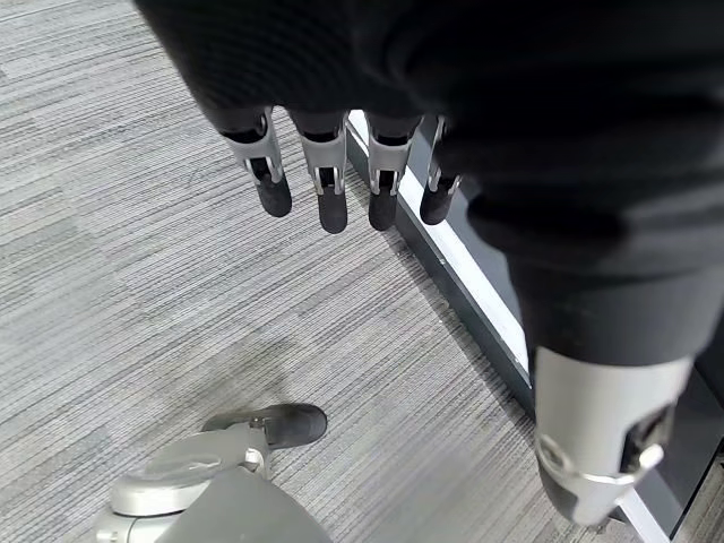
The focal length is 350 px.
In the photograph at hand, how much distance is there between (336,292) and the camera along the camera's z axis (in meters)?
0.600

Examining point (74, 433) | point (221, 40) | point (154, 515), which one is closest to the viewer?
point (221, 40)

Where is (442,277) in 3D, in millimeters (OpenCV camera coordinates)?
(117, -22, 566)

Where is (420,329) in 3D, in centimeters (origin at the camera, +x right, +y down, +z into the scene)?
(8.9, 6.7, 62.2)

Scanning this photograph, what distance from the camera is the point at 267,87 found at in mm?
73

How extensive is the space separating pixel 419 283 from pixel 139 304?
0.445 meters

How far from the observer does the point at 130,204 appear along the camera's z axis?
0.544 meters

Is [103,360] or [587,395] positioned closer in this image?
[587,395]

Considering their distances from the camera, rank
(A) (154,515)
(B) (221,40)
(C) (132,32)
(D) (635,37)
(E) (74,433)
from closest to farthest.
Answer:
1. (D) (635,37)
2. (B) (221,40)
3. (A) (154,515)
4. (E) (74,433)
5. (C) (132,32)

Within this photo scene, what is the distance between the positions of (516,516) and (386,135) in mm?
665

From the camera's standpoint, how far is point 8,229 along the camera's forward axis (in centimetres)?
49.4

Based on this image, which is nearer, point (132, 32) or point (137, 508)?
point (137, 508)

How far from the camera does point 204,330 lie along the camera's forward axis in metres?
0.535

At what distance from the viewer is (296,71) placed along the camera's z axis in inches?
2.68

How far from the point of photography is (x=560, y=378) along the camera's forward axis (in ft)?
0.241

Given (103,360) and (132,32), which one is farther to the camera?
(132,32)

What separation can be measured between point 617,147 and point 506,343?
50.6 cm

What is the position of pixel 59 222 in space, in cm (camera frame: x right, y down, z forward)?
(-44.8, -10.0, 51.3)

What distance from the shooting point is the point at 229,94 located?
2.98 inches

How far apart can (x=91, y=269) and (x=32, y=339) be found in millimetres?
116

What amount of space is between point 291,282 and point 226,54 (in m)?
0.529

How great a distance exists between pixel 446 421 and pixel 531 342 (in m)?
0.564

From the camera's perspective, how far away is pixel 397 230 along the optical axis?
0.643 m
